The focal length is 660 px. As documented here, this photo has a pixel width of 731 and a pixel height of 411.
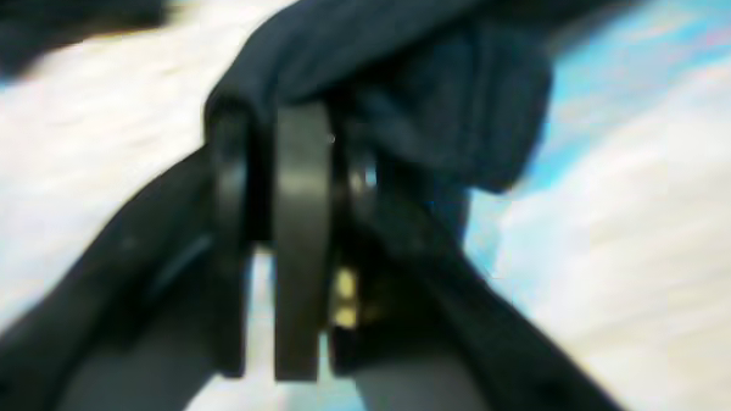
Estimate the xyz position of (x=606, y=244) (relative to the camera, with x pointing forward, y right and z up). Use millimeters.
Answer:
(208, 71, -11)

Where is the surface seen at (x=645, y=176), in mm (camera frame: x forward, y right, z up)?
(212, 84, 9)

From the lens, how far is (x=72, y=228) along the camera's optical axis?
8.41 inches

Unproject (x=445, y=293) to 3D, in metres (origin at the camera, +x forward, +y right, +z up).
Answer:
(0.076, 0.009, -0.010)

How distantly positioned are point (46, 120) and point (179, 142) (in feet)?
0.165

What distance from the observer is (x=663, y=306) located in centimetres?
20.3

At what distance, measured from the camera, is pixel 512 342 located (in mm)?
71

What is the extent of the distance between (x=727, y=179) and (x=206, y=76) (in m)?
0.167

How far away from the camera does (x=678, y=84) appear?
218 mm

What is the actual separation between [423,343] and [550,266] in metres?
0.137

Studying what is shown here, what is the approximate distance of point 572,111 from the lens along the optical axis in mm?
218

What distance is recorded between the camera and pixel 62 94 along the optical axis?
0.224 meters

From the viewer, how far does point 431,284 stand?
77 mm

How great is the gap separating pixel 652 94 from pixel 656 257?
5.2 centimetres

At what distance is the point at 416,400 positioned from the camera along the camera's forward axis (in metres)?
0.081

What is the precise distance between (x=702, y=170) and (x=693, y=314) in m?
0.043

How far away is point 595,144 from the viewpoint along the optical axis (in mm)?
215

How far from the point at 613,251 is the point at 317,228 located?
5.57 inches
